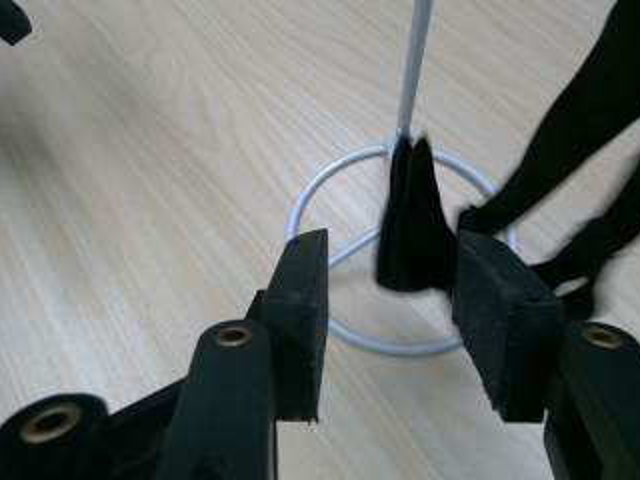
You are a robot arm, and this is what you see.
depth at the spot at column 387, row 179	0.28 meters
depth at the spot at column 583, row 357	0.06 meters
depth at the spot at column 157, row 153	0.30 meters
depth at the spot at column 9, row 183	0.30 meters
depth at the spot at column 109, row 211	0.28 meters
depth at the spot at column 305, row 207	0.27 meters
